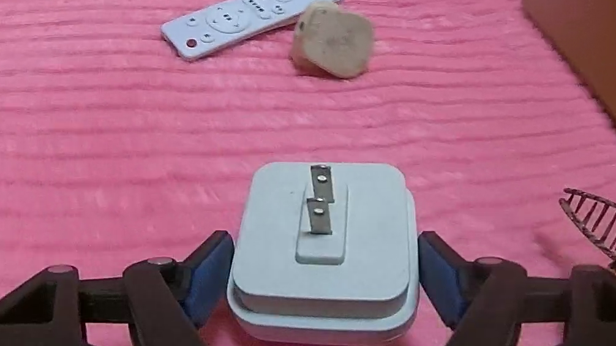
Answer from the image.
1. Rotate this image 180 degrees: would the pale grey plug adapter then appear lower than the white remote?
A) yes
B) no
B)
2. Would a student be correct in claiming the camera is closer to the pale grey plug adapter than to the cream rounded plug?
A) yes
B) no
A)
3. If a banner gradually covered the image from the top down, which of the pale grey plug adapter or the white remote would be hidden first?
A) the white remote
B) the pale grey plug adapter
A)
